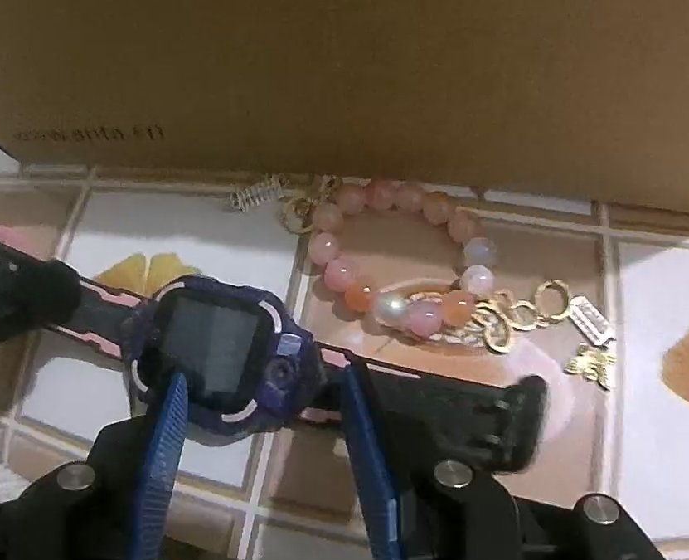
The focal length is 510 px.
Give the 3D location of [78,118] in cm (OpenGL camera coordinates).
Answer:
(-9.2, 5.7, -15.4)

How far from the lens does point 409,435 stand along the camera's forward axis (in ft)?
0.312

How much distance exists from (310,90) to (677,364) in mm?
135

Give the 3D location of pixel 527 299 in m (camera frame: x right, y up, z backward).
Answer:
(0.055, -0.006, -0.146)

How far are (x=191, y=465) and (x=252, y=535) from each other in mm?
27

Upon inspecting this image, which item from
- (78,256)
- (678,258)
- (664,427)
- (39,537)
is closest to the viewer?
(39,537)

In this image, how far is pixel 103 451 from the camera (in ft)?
0.274

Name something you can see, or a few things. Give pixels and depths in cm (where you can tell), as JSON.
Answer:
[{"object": "watch", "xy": [220, 352], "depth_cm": 13.5}, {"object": "pink bead bracelet", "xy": [399, 256]}]

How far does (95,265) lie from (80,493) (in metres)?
0.115

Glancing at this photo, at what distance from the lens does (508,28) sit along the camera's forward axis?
0.334 feet

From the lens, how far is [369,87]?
0.417 feet

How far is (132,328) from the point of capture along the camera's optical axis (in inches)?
5.73

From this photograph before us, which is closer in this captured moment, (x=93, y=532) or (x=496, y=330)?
(x=93, y=532)

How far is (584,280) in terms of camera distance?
14.6 cm

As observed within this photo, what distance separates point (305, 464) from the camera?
13.3 cm

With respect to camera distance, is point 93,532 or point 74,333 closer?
point 93,532

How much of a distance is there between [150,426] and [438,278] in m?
0.093

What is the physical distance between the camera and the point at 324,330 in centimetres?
14.8
